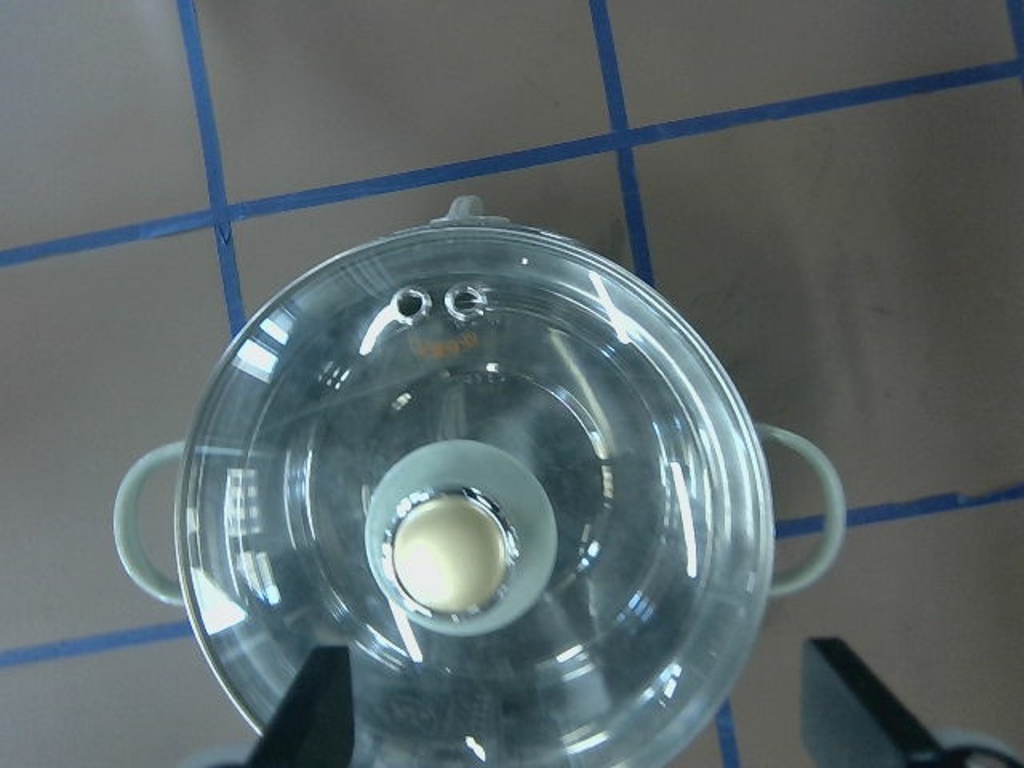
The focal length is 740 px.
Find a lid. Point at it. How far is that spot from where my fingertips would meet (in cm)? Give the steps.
Where the fingertips would meet: pixel (571, 657), depth ~ 16.0 cm
Lid: pixel (474, 468), depth ~ 25.7 cm
Forward = object depth - fingertip depth = 25.7 - 16.0 = 9.7 cm
Right of the fingertips ~ -2.7 cm
Down from the fingertips ~ -2.9 cm
Distance = sqrt(forward**2 + right**2 + down**2) = sqrt(9.7**2 + (-2.7)**2 + (-2.9)**2) = 10.5 cm
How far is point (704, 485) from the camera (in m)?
0.317
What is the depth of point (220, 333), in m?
0.439
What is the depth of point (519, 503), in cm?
25.8
